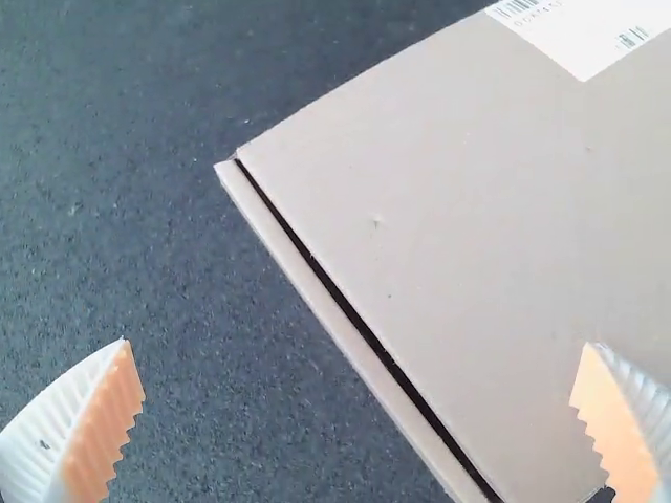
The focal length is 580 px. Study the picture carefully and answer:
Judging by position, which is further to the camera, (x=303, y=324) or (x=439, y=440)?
(x=303, y=324)

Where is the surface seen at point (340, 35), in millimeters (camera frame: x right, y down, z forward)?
(-11, -112, 266)

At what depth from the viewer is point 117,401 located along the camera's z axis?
112 millimetres

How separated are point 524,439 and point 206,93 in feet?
0.69

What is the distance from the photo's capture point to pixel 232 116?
0.835ft

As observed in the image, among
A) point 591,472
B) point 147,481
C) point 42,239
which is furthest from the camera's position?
point 42,239

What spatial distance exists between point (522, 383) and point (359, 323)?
4.4cm

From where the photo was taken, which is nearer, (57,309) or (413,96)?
(413,96)

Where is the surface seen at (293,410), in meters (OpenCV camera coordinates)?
(-0.028, 0.060, 0.228)

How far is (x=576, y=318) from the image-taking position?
14.2 centimetres

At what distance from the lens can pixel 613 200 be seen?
0.500 feet

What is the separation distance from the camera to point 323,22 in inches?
10.53

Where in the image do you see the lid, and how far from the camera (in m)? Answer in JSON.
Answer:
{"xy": [461, 241], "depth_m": 0.149}

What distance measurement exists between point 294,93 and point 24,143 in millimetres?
148

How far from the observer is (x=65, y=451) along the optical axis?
0.09 metres

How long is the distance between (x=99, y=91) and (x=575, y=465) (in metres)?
0.27

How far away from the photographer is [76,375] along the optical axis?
0.11 meters

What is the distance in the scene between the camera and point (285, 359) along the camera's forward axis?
0.762 feet
